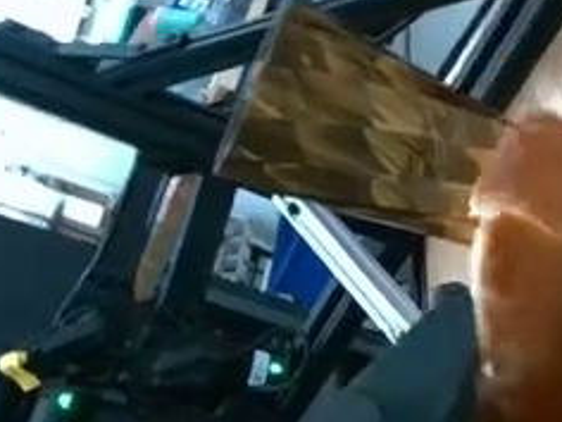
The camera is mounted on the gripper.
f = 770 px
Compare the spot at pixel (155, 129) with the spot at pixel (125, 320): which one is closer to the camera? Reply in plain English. Of the spot at pixel (155, 129) and the spot at pixel (125, 320), nearest the camera position is the spot at pixel (155, 129).
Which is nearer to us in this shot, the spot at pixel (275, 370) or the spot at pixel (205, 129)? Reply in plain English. Comparing the spot at pixel (275, 370) and the spot at pixel (205, 129), the smaller distance from the camera belongs to the spot at pixel (205, 129).
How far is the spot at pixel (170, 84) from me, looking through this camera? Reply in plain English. The camera depth at the spot at pixel (170, 84) is 522 millimetres.
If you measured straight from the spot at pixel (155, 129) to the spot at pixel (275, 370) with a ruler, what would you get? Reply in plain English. The real-world distance between the spot at pixel (155, 129) and the spot at pixel (275, 370) is approximately 275 millimetres.
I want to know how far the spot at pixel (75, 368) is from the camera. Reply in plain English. The distance from the camera to the spot at pixel (75, 368) is 666 millimetres.
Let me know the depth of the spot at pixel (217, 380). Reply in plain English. The spot at pixel (217, 380) lies at roughly 699 millimetres from the camera.
